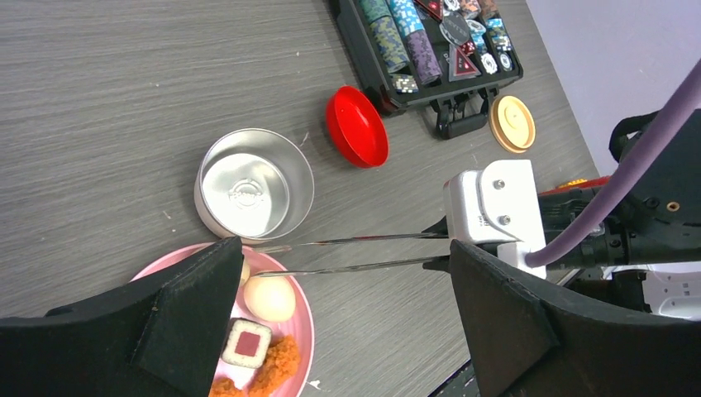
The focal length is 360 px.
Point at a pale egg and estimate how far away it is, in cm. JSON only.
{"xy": [269, 293], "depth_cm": 35.9}
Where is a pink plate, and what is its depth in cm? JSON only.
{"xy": [298, 327], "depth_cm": 39.3}
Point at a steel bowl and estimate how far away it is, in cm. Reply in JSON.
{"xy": [254, 184], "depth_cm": 41.1}
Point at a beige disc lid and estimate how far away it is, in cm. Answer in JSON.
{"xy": [512, 123], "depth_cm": 66.6}
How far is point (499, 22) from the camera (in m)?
0.630
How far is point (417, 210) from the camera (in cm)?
52.8
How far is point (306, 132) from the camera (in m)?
0.465
